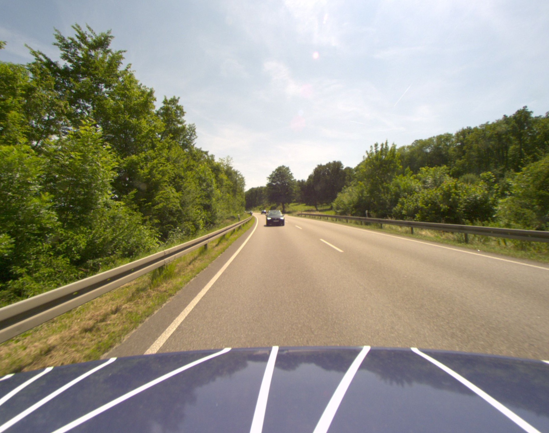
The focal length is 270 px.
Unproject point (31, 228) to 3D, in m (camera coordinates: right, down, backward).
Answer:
(-5.59, 0.28, -6.27)

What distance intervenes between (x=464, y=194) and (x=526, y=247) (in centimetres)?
857

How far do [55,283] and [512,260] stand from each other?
12002 mm

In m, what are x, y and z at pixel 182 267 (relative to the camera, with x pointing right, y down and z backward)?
(-3.01, 1.65, -8.87)

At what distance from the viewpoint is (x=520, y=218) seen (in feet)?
39.7

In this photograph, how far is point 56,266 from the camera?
6.17 m

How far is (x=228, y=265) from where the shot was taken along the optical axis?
8.40 metres

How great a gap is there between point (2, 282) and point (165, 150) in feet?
29.8

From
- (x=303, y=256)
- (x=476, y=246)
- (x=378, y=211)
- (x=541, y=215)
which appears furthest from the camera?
(x=378, y=211)

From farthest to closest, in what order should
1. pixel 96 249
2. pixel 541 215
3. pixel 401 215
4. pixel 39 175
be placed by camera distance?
pixel 401 215, pixel 541 215, pixel 96 249, pixel 39 175

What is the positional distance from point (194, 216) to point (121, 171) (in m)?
5.45

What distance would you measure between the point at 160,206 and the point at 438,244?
14228 mm

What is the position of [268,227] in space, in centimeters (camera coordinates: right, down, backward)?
(-58, 100, -2551)

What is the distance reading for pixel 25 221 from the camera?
5951 millimetres

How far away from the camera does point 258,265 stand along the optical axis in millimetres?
8256

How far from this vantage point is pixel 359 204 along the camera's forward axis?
33.4m

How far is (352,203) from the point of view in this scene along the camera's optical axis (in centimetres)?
3406

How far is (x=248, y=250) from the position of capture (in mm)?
11310

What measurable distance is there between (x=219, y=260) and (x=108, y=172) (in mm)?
4308

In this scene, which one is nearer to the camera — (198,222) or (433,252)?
(433,252)

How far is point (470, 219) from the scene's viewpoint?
18.5m

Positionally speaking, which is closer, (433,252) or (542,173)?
(433,252)

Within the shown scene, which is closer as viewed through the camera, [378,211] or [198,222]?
[198,222]
